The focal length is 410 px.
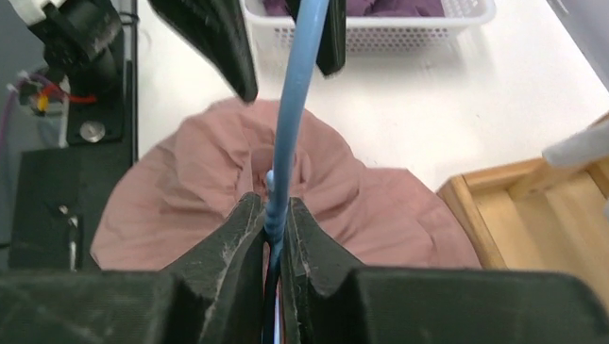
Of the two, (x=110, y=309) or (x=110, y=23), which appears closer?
(x=110, y=309)

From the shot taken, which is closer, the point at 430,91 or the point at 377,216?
the point at 377,216

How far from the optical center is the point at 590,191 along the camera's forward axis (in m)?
0.547

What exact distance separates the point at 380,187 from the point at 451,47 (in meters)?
0.291

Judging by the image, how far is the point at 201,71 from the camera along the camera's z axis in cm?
57.3

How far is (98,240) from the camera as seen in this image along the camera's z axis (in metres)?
0.437

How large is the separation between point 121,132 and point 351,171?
0.968ft

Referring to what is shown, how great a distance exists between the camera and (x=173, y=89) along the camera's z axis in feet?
1.820

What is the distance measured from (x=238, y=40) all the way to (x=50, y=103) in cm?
45.2

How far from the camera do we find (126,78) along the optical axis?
0.548m

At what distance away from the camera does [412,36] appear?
567 mm

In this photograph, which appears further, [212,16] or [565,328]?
[212,16]

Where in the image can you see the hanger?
(297,72)

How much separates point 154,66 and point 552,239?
56.9 centimetres

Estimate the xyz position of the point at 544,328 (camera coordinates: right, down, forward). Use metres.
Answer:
(0.018, 0.012, 0.033)

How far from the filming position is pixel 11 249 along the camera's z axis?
432 millimetres

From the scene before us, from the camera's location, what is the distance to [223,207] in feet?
1.349

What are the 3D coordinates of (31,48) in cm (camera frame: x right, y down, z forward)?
(-39.7, -18.0, 55.6)
